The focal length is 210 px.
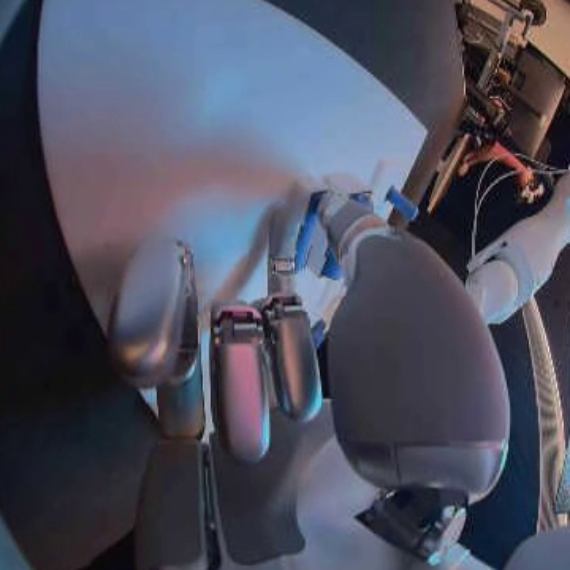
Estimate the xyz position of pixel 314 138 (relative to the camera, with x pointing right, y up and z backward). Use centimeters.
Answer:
(1.5, 6.7, -11.1)

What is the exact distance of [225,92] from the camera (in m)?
0.07

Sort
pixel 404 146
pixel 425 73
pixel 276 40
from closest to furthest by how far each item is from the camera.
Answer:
pixel 276 40, pixel 425 73, pixel 404 146

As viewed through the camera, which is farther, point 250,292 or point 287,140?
point 250,292

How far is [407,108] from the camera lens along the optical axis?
0.542ft

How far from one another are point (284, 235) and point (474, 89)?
2.109ft

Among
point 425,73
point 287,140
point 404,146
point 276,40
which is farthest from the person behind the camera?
point 404,146

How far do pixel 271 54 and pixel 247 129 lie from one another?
0.089ft

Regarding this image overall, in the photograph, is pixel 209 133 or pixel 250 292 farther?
pixel 250 292

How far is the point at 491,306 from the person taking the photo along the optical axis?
0.23 m

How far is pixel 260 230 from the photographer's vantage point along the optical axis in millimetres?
124

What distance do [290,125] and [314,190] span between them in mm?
49

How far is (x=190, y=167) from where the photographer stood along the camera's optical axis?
75 mm

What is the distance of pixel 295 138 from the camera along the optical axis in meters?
0.10

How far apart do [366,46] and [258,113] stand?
0.272 feet

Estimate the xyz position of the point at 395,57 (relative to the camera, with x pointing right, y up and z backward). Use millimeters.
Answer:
(78, 140, -111)

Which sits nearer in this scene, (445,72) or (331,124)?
(331,124)

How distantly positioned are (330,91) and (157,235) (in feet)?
0.34

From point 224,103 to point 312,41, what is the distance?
0.05 m

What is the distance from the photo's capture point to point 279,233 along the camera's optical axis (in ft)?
0.45

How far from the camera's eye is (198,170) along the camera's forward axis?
0.256ft

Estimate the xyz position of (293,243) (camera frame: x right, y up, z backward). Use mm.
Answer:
(6, 24, -154)

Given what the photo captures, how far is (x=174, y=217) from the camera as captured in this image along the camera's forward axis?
0.08m
